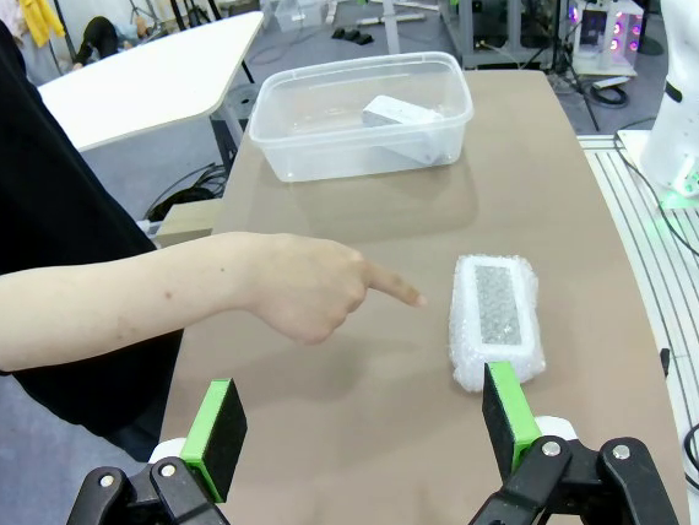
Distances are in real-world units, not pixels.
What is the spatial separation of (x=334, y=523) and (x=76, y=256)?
439mm

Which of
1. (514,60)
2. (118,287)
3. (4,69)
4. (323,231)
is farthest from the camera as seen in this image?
(514,60)

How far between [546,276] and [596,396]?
0.551 ft

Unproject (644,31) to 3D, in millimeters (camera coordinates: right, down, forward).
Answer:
(2142, -1683, 2425)

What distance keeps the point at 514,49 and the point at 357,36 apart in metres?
1.162

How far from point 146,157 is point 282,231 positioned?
222.1 centimetres

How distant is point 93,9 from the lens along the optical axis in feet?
10.586

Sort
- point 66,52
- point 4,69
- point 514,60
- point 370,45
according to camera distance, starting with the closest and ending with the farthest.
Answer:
point 4,69 → point 514,60 → point 370,45 → point 66,52

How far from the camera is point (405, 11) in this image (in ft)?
10.282

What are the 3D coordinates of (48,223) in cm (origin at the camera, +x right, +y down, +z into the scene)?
(-36.2, -4.5, 45.0)

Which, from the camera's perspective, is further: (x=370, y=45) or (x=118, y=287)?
(x=370, y=45)

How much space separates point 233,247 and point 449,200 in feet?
1.291

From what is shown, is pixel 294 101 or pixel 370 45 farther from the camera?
pixel 370 45

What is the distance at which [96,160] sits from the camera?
101.54 inches

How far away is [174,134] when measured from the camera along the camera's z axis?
2.538m

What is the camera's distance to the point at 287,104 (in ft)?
2.457

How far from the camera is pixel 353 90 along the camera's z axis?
74.6cm

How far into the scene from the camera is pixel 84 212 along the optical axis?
51.4 centimetres

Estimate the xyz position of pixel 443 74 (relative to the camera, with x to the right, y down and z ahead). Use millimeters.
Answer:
(159, -320, 703)

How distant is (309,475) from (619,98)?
100.46 inches

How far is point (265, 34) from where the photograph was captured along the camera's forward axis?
3.261 metres

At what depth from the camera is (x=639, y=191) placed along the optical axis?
2.466ft

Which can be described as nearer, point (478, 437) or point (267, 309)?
point (267, 309)
